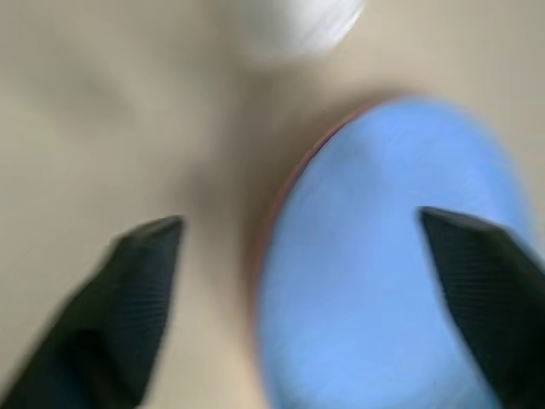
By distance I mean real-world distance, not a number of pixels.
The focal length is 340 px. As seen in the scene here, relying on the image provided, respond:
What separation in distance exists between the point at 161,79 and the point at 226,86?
0.092 feet

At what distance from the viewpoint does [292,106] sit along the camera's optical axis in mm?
161

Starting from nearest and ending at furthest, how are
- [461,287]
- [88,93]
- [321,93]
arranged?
1. [461,287]
2. [88,93]
3. [321,93]

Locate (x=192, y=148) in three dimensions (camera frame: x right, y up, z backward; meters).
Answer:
(-0.032, 0.023, -0.141)

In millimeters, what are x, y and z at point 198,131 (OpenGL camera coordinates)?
(-30, 31, -143)

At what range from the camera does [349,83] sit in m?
0.178

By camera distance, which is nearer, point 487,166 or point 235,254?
point 235,254

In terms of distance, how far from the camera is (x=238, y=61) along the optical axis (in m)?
0.151

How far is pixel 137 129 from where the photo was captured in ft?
0.431

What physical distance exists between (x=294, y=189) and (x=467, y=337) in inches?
3.32

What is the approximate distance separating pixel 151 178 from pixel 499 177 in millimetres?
204

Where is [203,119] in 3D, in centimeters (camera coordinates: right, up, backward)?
(-2.8, 3.6, -14.4)

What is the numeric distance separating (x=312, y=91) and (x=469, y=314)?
0.402 ft

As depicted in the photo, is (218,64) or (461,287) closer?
(461,287)

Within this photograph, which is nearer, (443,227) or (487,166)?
(443,227)

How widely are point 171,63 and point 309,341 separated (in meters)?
0.133

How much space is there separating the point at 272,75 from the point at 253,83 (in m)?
0.011

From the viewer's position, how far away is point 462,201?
0.204 meters

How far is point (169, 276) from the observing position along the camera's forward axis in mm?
88

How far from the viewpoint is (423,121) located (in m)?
0.177

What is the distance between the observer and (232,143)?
5.84 inches

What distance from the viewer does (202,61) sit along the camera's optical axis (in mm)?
144

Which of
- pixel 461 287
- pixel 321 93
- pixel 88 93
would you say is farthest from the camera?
pixel 321 93
